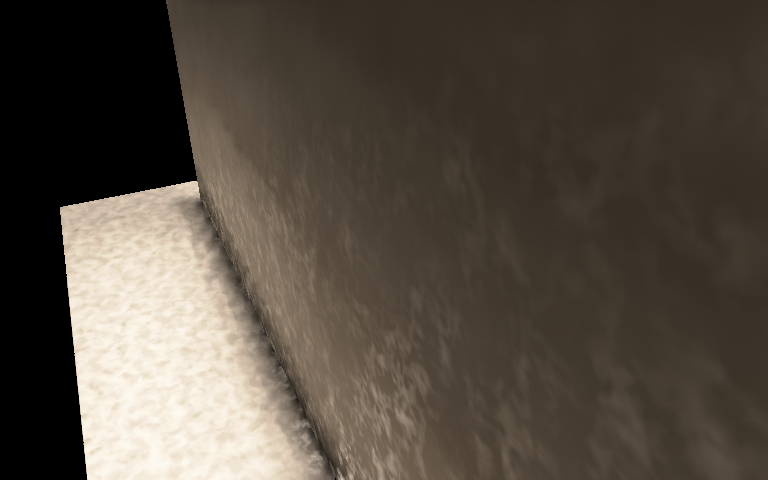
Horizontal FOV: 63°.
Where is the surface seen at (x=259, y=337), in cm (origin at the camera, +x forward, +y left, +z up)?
(232.3, 46.3, -36.3)

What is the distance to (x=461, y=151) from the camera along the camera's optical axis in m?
0.747

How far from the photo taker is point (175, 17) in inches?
99.59

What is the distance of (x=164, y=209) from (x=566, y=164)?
110.72 inches

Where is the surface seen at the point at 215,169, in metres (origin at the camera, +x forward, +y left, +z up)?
(2.511, 0.678, 0.284)

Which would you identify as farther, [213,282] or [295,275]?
[213,282]

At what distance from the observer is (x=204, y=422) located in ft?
6.523

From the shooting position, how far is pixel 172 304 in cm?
247.9

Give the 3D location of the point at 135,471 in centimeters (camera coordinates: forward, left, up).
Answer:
(183.5, 73.0, -68.0)

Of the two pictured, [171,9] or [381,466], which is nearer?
[381,466]

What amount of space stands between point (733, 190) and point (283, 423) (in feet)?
5.797

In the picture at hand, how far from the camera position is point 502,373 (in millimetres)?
782

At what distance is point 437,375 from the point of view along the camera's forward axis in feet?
3.178

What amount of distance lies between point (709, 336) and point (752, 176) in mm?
132

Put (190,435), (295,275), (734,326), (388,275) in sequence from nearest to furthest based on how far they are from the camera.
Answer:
(734,326), (388,275), (295,275), (190,435)

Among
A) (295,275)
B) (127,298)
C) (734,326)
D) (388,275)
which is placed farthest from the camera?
(127,298)

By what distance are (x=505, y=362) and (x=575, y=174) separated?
289 millimetres

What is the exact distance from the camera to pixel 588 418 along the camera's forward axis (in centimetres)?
64.2

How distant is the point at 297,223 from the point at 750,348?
1.187m

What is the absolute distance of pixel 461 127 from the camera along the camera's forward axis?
734 mm

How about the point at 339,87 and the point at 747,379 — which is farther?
the point at 339,87

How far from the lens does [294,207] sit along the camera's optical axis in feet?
4.986

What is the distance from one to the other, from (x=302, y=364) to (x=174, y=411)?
1.636 feet
